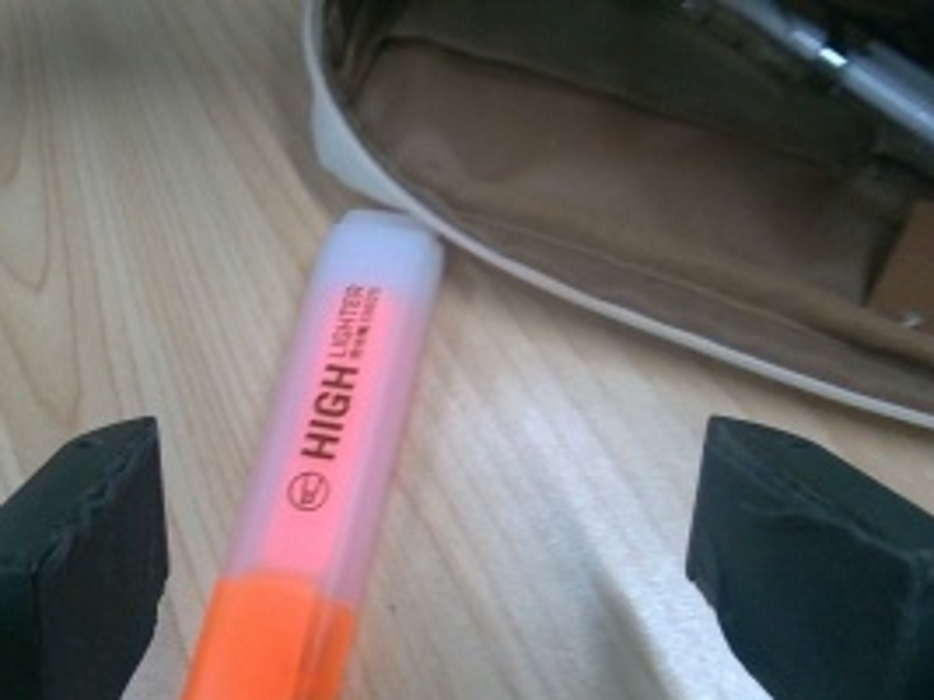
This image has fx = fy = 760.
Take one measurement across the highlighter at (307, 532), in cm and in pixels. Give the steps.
Physical size ≈ 2.3 cm
Opposite edges: (243, 515), (371, 550)
Apparent size = √((371 - 243)² + (550 - 515)²) = 133 px
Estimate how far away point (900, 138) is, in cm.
14.7
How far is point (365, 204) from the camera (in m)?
0.176
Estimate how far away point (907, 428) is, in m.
0.136
